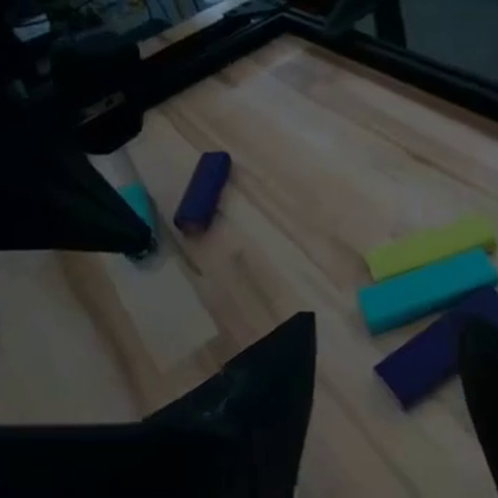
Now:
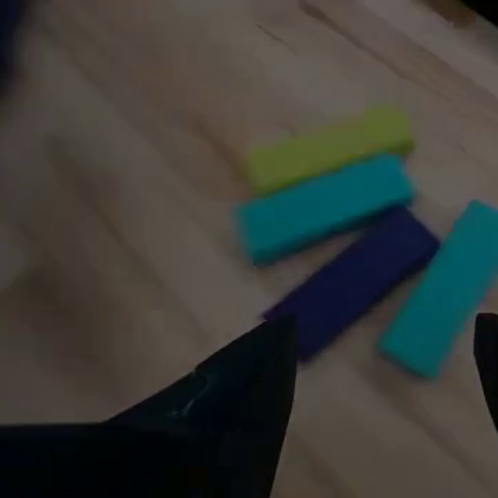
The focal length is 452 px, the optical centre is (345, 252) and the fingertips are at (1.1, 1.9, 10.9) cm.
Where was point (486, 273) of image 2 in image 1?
out of view
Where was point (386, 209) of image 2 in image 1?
[475, 288]
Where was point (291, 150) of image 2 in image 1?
[400, 249]
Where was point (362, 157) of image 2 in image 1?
[454, 253]
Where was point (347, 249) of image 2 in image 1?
[440, 318]
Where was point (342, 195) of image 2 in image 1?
[439, 278]
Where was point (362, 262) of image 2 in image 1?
[454, 327]
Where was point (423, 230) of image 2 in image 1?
out of view
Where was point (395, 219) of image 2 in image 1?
[481, 294]
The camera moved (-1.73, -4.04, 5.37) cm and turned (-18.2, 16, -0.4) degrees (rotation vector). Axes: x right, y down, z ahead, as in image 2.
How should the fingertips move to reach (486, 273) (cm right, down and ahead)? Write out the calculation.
In image 1: out of view, so can't triangulate
Depth ~ 18.1 cm
Right of the camera = (x - centre x) * depth / focal length = (486 - 345) * 18.1 / 452 = 5.6 cm
Down from the camera = (y - centre y) * depth / focal length = (273 - 252) * 18.1 / 452 = 0.8 cm
Offset = (right, down, depth) - fingertips = (5.6, 0.8, 18.1) - (1.1, 1.9, 10.9) = (4.5, -1.1, 7.2) cm
If I closed now, would that point be between the fingertips? no
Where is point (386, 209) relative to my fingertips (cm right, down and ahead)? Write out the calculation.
In image 1: (475, 288)
Lens distortion: small
Without the rotation = (475, 288) rotated by (18.2, -16, 0.4) degrees = (346, 143)
Parallax in y = 143 - 209 = -66 px
Pixels from centre = 143 - 252 = -109 px
Depth = (focal length * move down - pixels from centre * move ahead) / parallax = (452 * (-4.04) - (-109) * 5.37) / (-66) = (-1826.08 - (-585.33)) / (-66) = -1240.75 / (-66) = 18.8 cm
Right of the camera = (x - centre x) * depth / focal length = (386 - 345) * 18.8 / 452 = 1.7 cm
Down from the camera = (y - centre y) * depth / focal length = (209 - 252) * 18.8 / 452 = -1.8 cm
Offset = (right, down, depth) - fingertips = (1.7, -1.8, 18.8) - (1.1, 1.9, 10.9) = (0.6, -3.7, 7.9) cm
If I closed now, would that point be between the fingertips? no
